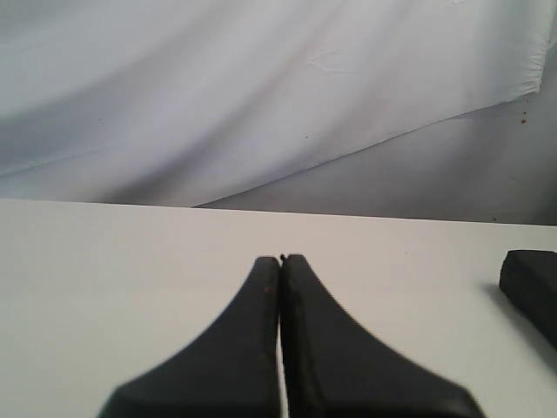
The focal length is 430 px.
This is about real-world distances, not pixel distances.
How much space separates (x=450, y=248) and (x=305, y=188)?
16.12 inches

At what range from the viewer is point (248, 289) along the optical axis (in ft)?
0.313

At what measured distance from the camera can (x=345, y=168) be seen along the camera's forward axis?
99.3 centimetres

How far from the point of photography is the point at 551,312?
457 mm

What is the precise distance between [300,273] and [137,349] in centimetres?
35.5

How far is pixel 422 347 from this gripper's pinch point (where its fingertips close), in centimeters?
37.7

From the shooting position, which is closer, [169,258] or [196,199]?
[169,258]

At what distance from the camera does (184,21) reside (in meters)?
0.831

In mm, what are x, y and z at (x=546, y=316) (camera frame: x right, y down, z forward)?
(289, 135, 462)

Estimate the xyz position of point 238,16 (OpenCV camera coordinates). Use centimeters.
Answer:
(-7.4, -33.8, 83.9)

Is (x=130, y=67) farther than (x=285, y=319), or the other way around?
(x=130, y=67)

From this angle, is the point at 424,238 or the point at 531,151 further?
the point at 531,151

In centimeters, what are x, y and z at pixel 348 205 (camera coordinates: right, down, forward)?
(17.3, 3.7, 103.5)

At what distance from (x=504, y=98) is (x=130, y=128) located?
2.641ft

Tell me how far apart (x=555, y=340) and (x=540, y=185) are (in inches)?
27.13

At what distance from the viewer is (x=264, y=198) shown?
3.286ft

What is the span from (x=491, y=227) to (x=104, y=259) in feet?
2.043

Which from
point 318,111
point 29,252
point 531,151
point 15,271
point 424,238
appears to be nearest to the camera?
point 15,271

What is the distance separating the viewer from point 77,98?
869 mm

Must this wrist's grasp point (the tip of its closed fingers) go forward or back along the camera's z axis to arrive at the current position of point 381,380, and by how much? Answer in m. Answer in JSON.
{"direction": "back", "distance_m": 0.060}

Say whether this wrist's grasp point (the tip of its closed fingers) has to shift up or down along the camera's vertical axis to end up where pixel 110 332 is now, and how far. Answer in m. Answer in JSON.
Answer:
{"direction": "down", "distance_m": 0.108}

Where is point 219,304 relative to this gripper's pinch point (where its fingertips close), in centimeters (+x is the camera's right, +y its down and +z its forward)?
(-6.5, 9.6, 35.8)

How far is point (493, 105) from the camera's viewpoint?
95.1 centimetres

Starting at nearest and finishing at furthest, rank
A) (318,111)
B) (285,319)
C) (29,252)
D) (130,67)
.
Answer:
(285,319), (29,252), (130,67), (318,111)

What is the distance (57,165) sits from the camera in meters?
0.918

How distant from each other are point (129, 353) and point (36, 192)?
0.679m

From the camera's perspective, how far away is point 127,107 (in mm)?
882
